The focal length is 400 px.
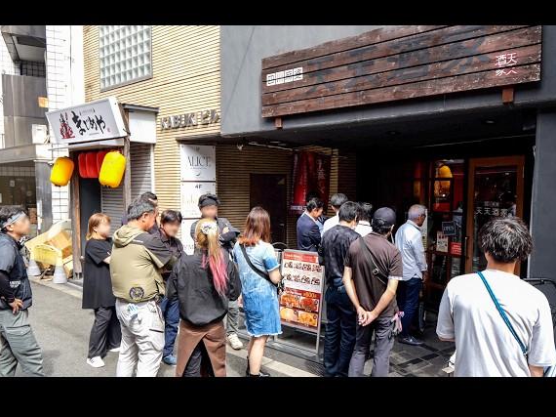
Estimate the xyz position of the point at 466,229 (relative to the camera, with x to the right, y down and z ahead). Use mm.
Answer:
(3501, 397, 7505)

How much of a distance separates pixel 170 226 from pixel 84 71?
801 cm

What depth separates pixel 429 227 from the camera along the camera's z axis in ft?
26.7

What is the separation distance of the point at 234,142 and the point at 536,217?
5900 mm

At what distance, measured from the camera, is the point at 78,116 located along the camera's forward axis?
8645 mm

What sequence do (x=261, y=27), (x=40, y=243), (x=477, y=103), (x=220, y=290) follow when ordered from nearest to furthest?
(x=220, y=290), (x=477, y=103), (x=261, y=27), (x=40, y=243)

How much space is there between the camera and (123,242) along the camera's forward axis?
3827mm

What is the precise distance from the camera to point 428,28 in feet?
15.3

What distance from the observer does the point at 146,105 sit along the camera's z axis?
8.73 metres

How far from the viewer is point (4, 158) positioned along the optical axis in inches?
515

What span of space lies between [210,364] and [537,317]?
8.99 ft

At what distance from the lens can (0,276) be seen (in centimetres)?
382

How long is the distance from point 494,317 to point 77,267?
1011cm

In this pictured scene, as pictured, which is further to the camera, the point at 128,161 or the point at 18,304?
the point at 128,161

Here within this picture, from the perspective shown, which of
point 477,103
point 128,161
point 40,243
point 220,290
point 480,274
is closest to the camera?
point 480,274

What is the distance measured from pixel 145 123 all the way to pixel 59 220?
5323mm

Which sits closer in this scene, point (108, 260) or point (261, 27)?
point (108, 260)

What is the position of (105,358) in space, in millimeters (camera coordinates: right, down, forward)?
(-2291, 1998, 5416)

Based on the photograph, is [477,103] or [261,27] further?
[261,27]

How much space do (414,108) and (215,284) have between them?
3224 mm

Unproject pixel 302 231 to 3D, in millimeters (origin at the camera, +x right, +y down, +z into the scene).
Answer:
(380, 357, 6179)

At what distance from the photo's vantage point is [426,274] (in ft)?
26.3

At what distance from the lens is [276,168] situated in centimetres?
1012
